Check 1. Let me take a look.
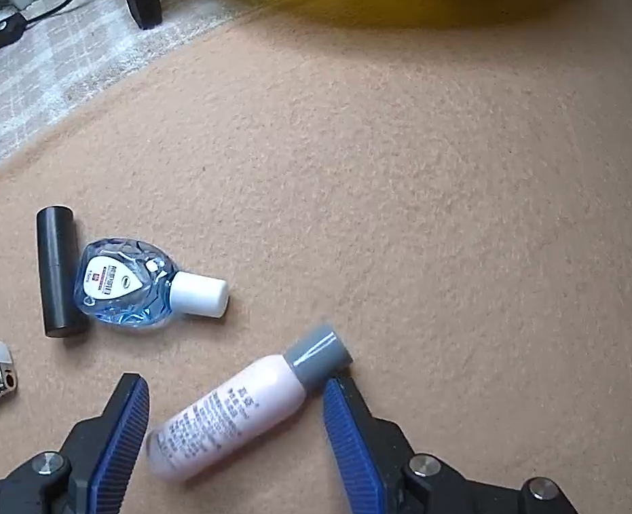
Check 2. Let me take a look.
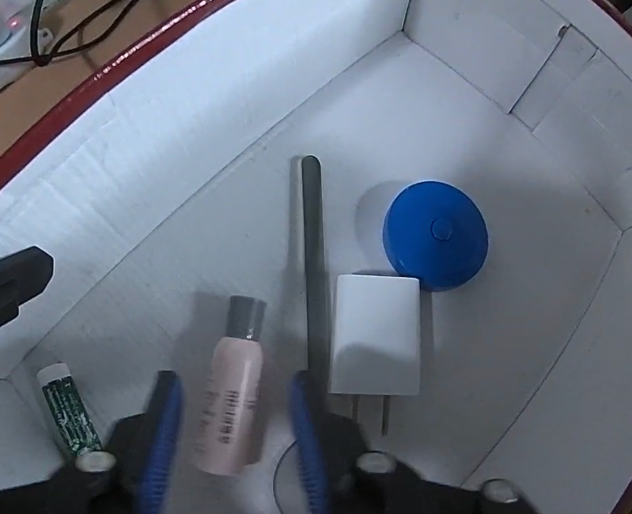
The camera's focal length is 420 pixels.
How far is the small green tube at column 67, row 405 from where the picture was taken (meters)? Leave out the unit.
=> 0.147
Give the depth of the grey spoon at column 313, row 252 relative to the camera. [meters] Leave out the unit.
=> 0.187
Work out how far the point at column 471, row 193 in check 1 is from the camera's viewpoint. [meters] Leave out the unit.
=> 0.149
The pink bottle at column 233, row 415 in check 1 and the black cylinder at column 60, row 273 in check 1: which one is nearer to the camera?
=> pink bottle
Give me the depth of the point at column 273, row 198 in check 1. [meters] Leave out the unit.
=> 0.152
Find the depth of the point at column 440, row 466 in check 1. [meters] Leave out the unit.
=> 0.077
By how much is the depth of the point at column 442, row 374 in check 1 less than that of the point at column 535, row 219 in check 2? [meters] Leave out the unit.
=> 0.071
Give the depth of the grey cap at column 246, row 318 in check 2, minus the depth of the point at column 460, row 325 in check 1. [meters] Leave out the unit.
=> 0.034
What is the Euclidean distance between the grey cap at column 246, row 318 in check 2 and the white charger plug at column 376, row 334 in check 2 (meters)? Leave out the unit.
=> 0.054
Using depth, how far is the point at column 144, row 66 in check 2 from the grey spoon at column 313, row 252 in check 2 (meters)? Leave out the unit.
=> 0.108
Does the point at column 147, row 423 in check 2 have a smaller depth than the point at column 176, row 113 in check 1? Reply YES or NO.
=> YES
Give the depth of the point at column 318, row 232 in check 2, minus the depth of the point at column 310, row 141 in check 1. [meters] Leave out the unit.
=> 0.031
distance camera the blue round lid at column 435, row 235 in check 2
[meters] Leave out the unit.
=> 0.180
